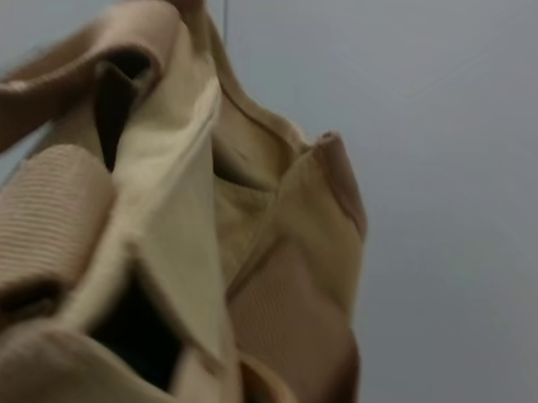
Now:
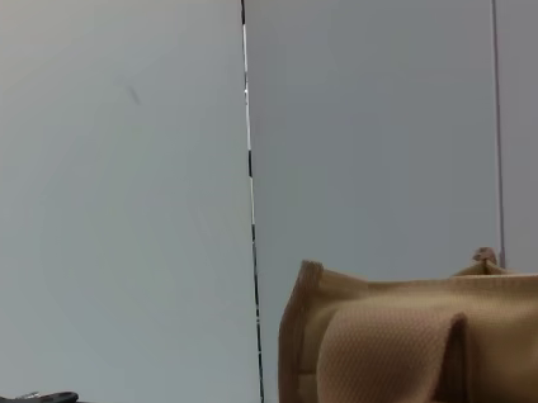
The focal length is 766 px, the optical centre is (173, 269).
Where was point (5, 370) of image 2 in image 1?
out of view
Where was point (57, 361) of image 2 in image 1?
out of view
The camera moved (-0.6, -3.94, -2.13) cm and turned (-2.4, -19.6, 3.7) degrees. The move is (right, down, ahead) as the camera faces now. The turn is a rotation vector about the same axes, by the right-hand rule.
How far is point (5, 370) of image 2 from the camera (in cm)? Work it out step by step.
In image 1: out of view, so can't triangulate
Depth ~ 91.4 cm
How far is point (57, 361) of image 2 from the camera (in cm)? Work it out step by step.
In image 1: out of view, so can't triangulate
Depth ~ 94.0 cm
